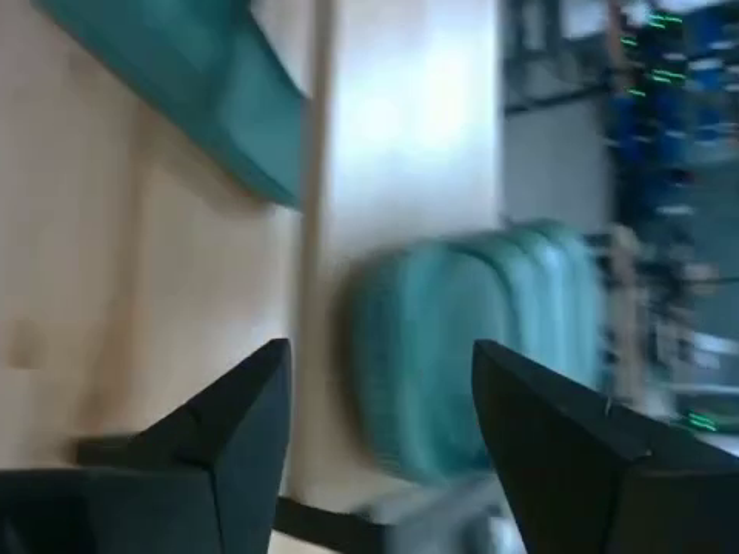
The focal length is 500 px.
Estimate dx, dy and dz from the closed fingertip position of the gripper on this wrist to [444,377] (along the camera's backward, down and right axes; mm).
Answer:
(-71, 18, 20)

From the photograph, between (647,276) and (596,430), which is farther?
(647,276)

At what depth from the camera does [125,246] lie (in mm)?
265

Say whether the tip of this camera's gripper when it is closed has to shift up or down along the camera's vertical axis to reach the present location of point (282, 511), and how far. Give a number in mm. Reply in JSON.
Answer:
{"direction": "down", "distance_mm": 56}

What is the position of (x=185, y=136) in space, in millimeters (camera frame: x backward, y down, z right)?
(-301, -86, -113)

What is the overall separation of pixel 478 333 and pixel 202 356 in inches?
7.36

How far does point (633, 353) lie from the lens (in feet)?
8.615

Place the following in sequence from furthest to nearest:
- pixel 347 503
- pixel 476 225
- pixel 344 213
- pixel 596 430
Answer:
1. pixel 476 225
2. pixel 344 213
3. pixel 347 503
4. pixel 596 430

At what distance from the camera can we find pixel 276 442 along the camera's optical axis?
0.086 m

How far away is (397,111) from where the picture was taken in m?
0.231

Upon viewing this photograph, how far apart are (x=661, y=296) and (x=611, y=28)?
154.8cm

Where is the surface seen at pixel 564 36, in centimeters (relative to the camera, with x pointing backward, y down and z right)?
(-299.7, -143.3, 115.5)

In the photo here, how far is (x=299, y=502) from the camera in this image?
0.516 ft

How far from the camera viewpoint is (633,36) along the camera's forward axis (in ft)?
10.317

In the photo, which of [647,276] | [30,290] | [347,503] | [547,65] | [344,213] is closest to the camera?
[347,503]

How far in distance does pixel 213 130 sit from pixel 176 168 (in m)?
0.032

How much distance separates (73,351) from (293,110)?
19.7 cm

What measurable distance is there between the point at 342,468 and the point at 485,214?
0.660 feet

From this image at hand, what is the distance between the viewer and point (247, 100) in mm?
295

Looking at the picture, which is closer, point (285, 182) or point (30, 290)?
point (30, 290)

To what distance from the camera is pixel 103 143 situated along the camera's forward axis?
10.10 inches

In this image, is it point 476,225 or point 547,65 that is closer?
point 476,225

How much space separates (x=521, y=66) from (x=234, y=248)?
334.6cm

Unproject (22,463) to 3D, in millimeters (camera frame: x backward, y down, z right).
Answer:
(-217, 84, -156)

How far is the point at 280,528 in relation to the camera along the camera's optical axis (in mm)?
157

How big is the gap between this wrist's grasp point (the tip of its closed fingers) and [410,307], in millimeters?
67

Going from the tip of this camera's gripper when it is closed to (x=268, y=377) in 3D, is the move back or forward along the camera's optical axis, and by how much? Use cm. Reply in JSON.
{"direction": "back", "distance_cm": 2.7}
